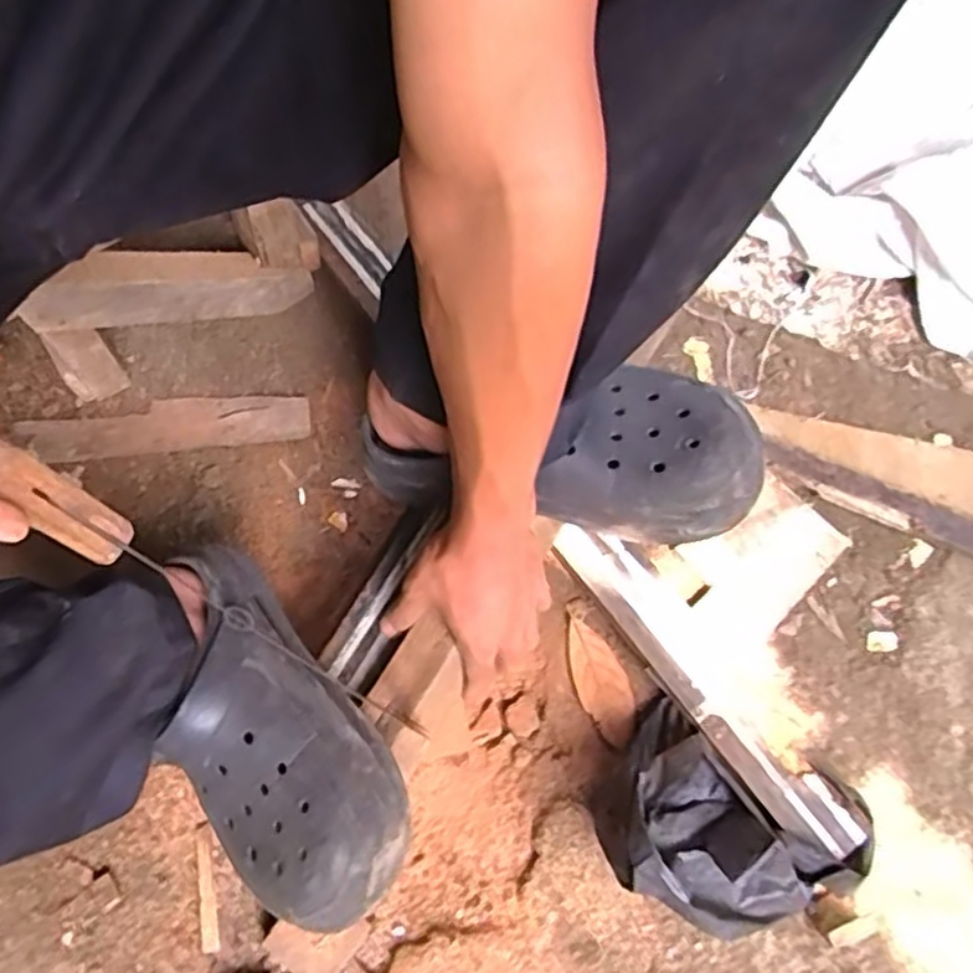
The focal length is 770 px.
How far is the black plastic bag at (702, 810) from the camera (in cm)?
57.0
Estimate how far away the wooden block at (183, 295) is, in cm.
65.5
